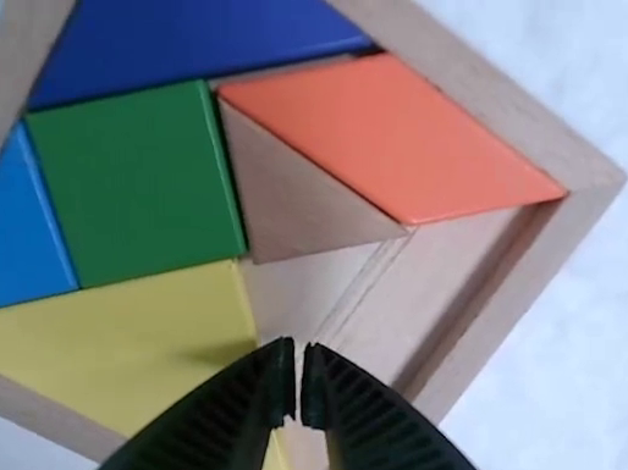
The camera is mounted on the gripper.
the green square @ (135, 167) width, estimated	1.4 inches
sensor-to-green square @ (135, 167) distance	4.4 inches
